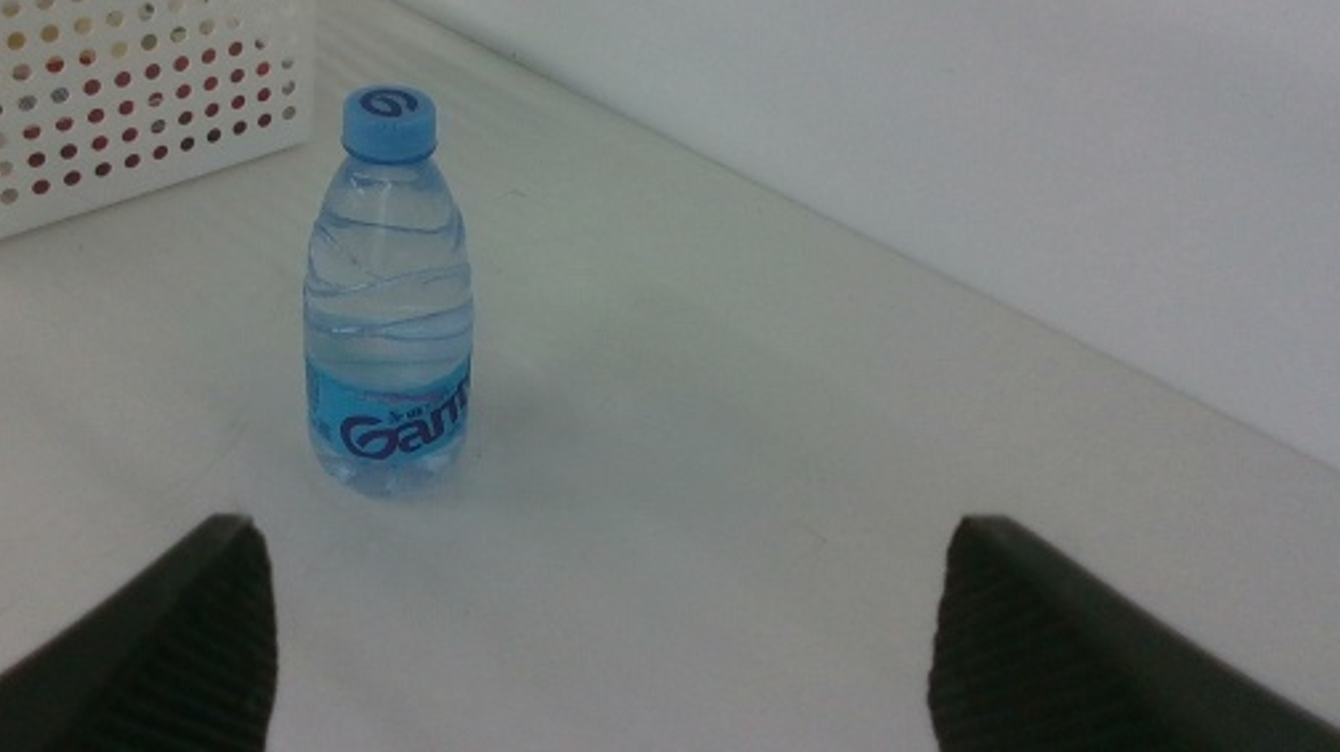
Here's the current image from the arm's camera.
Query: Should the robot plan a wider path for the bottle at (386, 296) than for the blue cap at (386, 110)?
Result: yes
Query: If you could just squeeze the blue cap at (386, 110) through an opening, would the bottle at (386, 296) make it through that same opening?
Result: no
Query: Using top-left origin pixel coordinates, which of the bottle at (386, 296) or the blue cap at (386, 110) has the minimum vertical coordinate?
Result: the blue cap
